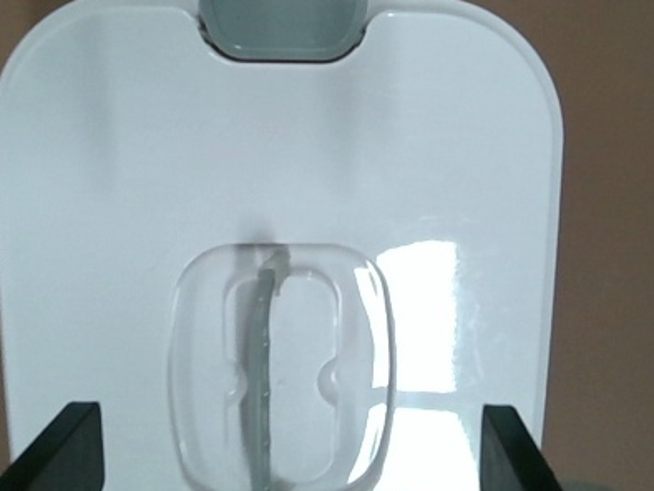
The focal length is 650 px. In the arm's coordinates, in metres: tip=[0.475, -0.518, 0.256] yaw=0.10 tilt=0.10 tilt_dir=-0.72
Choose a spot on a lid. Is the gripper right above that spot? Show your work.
Lid: at (281, 256)
Going straight down, the gripper lands at: (290, 304)
Gap right in the picture ~ -0.004 m
Gap up in the picture ~ 0.021 m
Picture right, in the arm's axes = (cos(yaw), sin(yaw)) = (cos(0.10), sin(0.10)) = (0.995, 0.100)
Picture up, in the arm's axes = (-sin(yaw), cos(yaw)) = (-0.100, 0.995)
Move = gap right * picture right + gap up * picture up = -0.004 * (0.995, 0.100) + 0.021 * (-0.100, 0.995) = (-0.006, 0.020) m
Target = tip + move = (0.475, -0.518) + (-0.006, 0.020) = (0.469, -0.498) m
Length of the move = sqrt((-0.006)**2 + 0.020**2) = 0.021 m
Lined up (within 0.02 m)? 0.021 >= 0.02, so no
